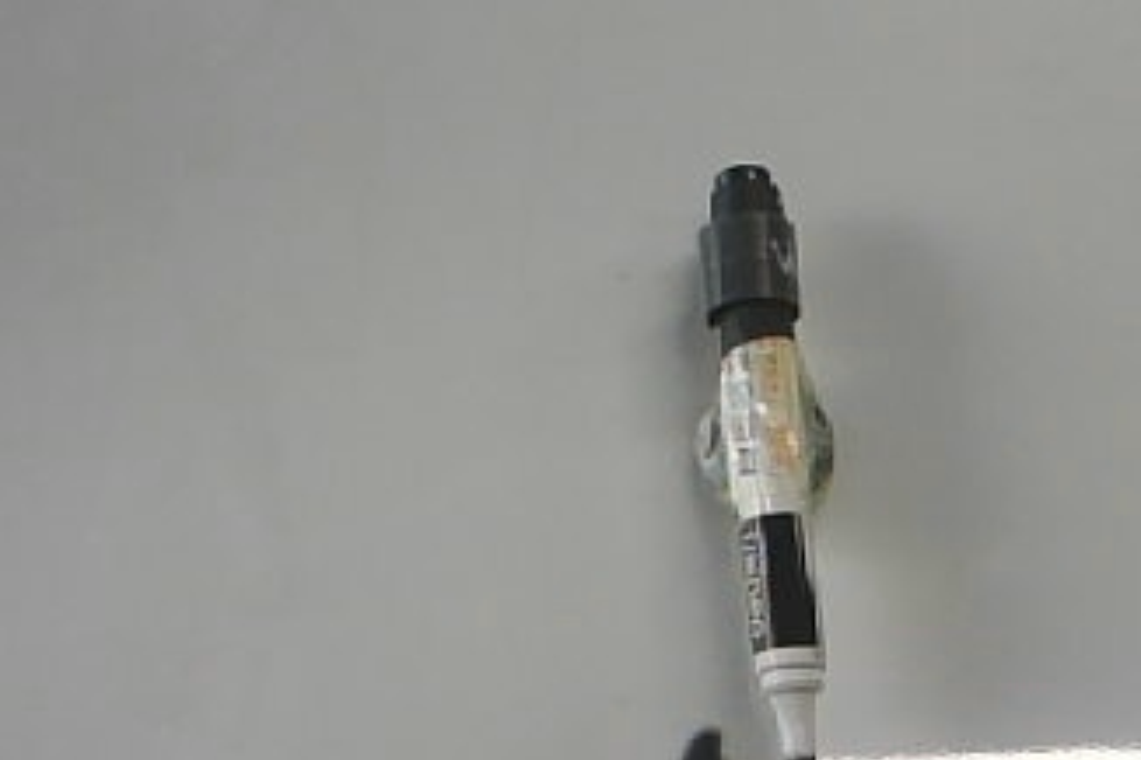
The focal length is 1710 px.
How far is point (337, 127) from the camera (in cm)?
39.6
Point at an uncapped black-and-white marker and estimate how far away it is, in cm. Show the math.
Pixel: (764, 509)
Edges: (766, 169), (766, 698)
Size in the image = 698 − 169 = 529 px
Physical size ≈ 11.3 cm
Distance = focal length × physical size / size in the image = 1710 × 11.3 / 529 = 36.5 cm
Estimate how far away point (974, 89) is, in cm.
39.6
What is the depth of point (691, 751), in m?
0.359
